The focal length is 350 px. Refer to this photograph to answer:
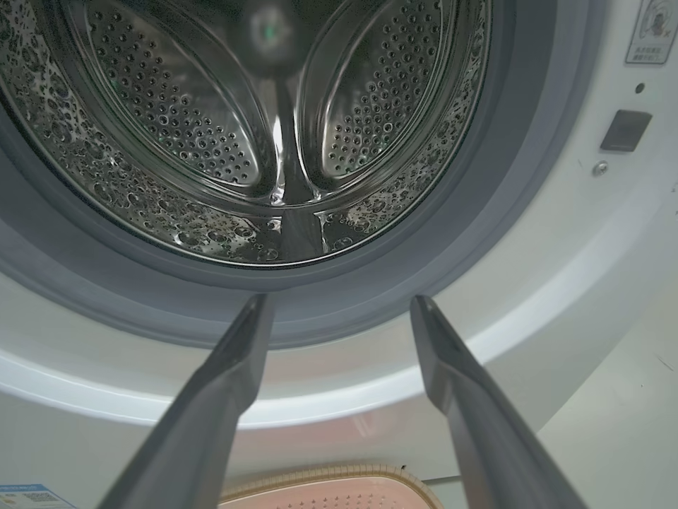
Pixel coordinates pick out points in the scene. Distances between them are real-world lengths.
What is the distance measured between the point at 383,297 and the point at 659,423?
657 mm

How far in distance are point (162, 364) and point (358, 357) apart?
5.54 inches

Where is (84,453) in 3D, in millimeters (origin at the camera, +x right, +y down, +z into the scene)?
(-210, 164, 273)

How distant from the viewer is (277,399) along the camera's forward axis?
26.7 centimetres

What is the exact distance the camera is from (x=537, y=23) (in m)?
0.148

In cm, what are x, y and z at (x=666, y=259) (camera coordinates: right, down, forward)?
(20.6, 0.2, 20.6)

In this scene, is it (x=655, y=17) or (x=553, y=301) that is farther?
(x=553, y=301)

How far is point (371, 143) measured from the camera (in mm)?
537

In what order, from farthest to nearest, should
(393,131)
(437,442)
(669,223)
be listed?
1. (393,131)
2. (437,442)
3. (669,223)

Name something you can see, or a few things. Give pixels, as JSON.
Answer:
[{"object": "drum", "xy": [178, 127]}]

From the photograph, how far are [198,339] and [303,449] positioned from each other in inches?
6.34

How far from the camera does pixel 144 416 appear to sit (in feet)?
0.801

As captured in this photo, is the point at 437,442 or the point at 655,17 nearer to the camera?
the point at 655,17

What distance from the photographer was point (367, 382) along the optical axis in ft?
0.865

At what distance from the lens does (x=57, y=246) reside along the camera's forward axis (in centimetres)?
19.7

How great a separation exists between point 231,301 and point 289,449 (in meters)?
0.171

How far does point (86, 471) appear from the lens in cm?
29.4

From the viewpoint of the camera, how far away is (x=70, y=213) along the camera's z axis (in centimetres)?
22.7
